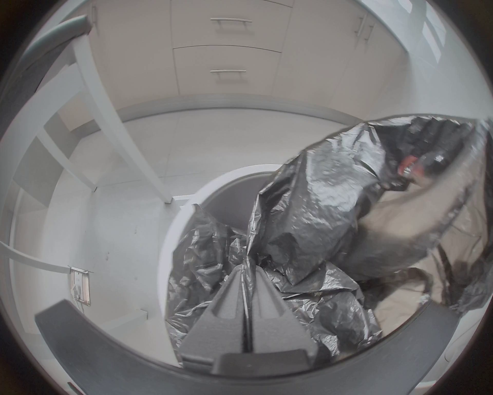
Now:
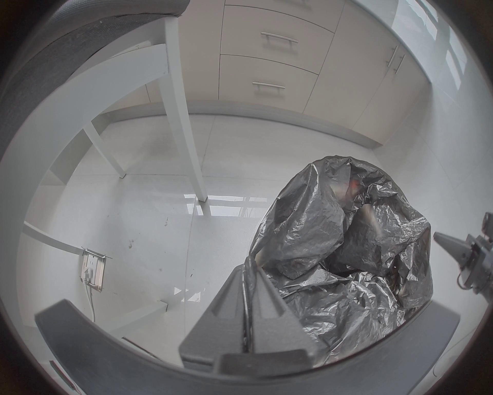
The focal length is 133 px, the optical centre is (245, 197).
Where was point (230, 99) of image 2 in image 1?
[191, 92]
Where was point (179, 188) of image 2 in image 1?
[145, 193]
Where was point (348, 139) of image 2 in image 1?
[325, 118]
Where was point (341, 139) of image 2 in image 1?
[318, 118]
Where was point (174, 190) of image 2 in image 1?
[141, 196]
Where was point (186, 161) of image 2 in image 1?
[133, 165]
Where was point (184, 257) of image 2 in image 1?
[156, 263]
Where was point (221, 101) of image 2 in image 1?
[183, 96]
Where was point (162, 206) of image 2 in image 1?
[131, 215]
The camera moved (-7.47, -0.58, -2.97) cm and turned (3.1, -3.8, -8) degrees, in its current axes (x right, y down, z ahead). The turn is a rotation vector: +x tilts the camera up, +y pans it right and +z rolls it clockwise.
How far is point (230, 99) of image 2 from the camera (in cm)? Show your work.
Match in image 1: (191, 92)
Lens distortion: too large to triangulate
Estimated depth ≈ 57.1 cm
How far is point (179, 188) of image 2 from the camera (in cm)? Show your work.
Match in image 1: (145, 193)
Lens distortion: too large to triangulate
Estimated depth ≈ 43.1 cm
